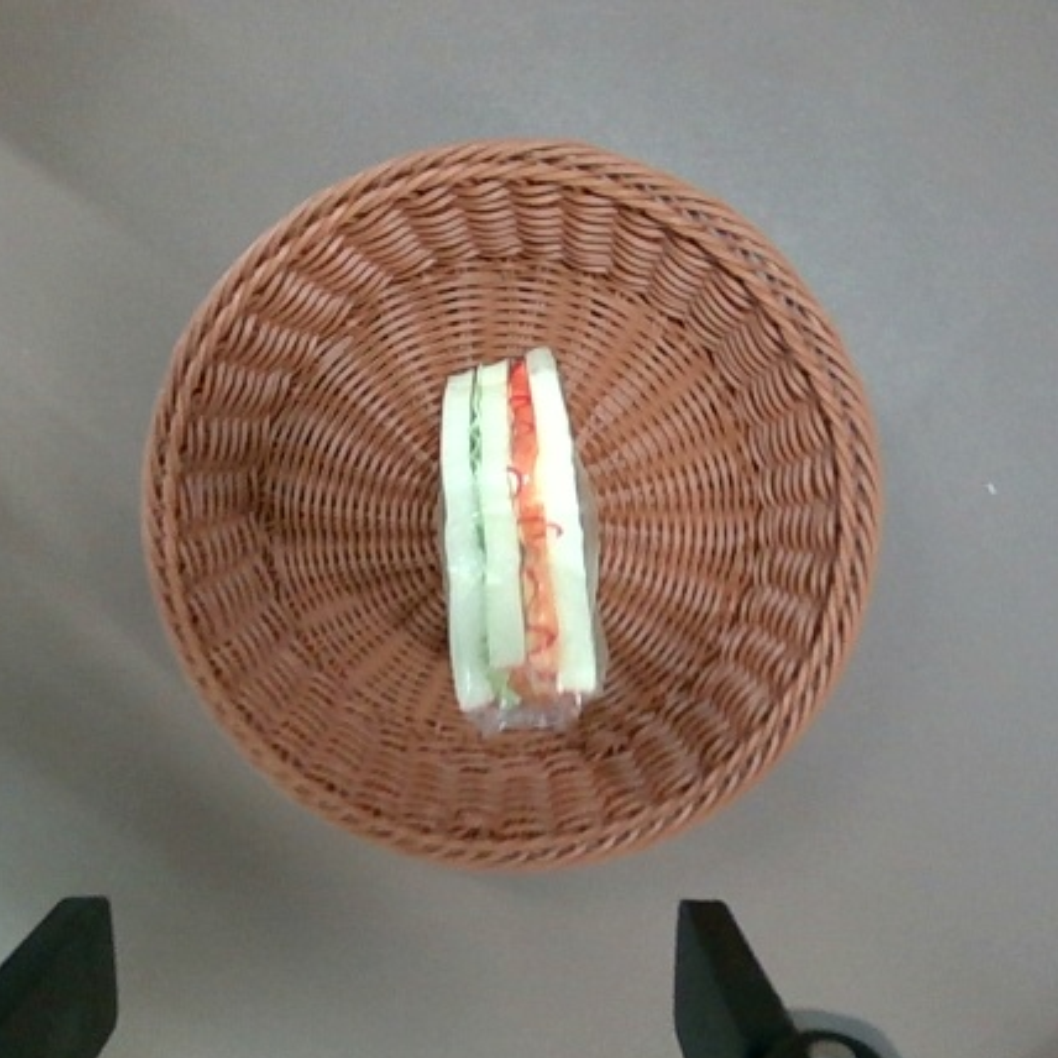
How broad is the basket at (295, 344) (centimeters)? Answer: Edge to edge, the basket at (295, 344) spans 28.9 cm.
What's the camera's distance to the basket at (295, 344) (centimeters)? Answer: The estimated depth of the basket at (295, 344) from the camera is 40.1 cm.
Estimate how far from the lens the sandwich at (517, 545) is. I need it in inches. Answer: The estimated depth of the sandwich at (517, 545) from the camera is 13.3 in.
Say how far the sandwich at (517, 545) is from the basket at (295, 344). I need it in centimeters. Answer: Between the sandwich at (517, 545) and the basket at (295, 344), the distance is 14.1 cm.
